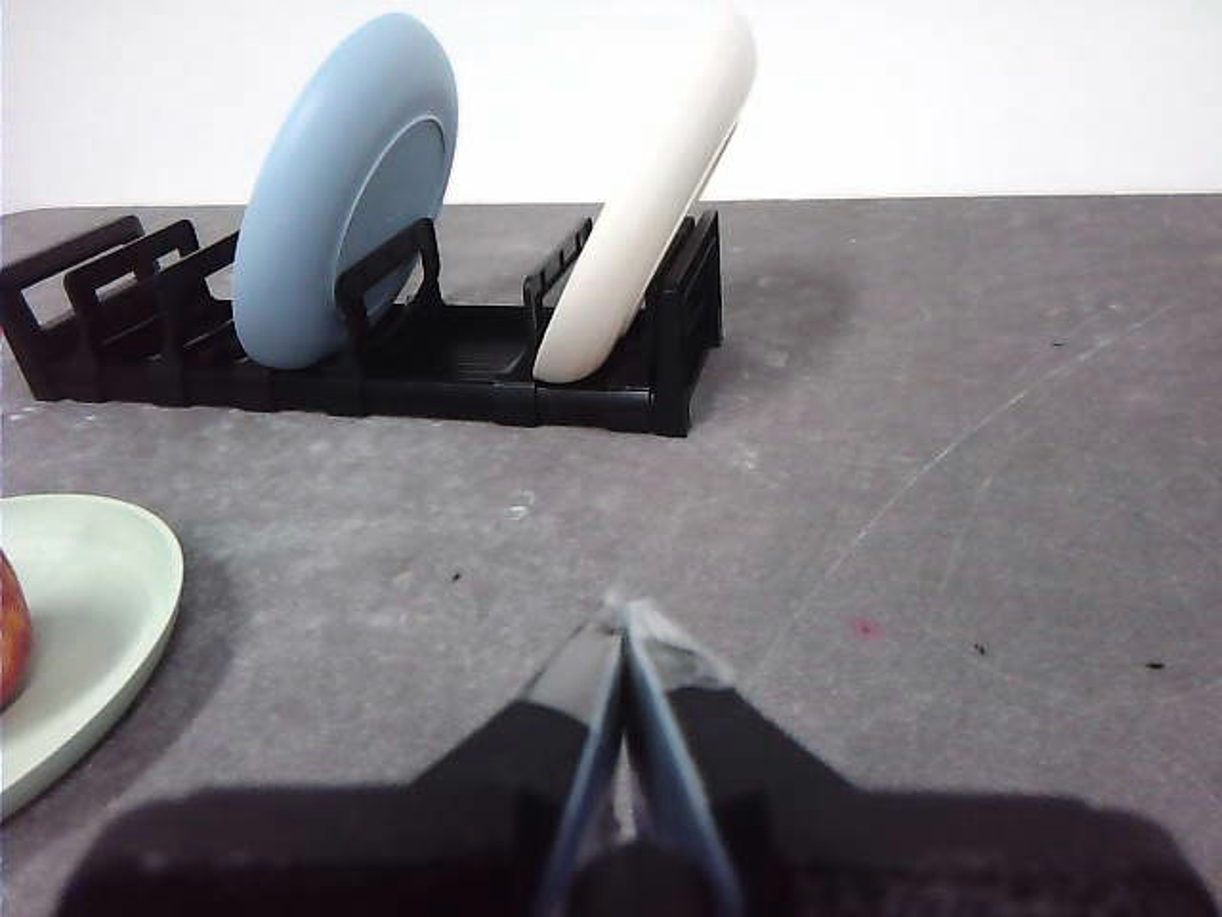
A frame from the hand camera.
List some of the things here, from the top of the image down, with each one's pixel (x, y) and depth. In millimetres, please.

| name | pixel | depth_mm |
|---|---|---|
| blue plate | [363, 153] | 391 |
| cream white plate | [671, 161] | 344 |
| black dish rack | [117, 310] | 518 |
| cream white plate | [100, 577] | 354 |
| red apple | [16, 625] | 295 |

